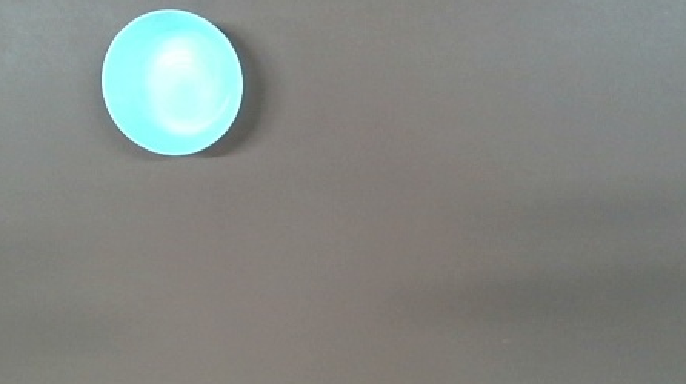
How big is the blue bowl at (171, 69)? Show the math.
True size ≈ 12.0 cm
Edge pixels: (172, 9), (172, 154)
Apparent size = 154 - 9 = 145 px
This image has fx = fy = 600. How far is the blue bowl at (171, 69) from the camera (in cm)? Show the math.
Depth = focal length × true size / apparent size = 600 × 12.0 / 145 = 49.7 cm
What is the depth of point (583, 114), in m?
0.53
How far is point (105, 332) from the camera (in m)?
0.59
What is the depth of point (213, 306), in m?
0.58
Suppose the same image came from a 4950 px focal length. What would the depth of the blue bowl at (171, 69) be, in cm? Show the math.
Depth = focal length × true size / apparent size = 4950 × 12.0 / 145 = 409.7 cm
